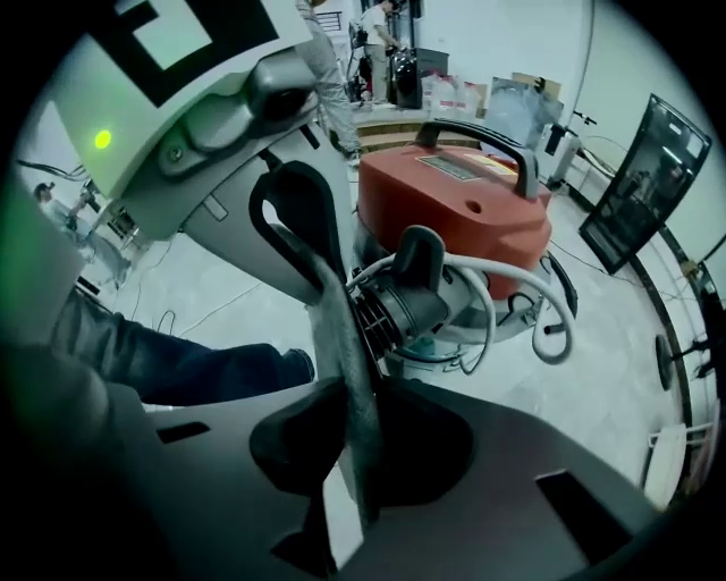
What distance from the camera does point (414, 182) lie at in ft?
0.367

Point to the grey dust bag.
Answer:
[356, 409]

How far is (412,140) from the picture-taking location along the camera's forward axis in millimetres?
1211

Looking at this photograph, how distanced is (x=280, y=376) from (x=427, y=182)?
0.438m

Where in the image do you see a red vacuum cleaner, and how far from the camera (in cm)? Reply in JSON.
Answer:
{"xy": [465, 204], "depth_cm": 9.9}

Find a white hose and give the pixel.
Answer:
(570, 329)

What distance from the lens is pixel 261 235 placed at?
0.078 meters

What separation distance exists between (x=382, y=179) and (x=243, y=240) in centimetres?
11.2

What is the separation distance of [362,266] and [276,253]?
129 mm

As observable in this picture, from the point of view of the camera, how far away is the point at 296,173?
8.2 centimetres

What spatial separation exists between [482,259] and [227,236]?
0.523ft

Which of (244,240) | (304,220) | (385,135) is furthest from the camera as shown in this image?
(385,135)

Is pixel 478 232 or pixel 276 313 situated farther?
pixel 276 313

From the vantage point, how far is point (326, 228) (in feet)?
0.363

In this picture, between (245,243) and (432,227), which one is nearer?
(245,243)

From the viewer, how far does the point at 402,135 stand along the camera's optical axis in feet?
4.252

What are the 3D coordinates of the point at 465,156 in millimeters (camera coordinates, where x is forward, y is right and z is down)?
(160, 123, -169)

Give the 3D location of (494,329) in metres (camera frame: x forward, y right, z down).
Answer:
(0.126, 0.111, 0.032)

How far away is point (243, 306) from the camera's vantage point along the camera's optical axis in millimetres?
647

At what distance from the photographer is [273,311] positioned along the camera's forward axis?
62.0 centimetres
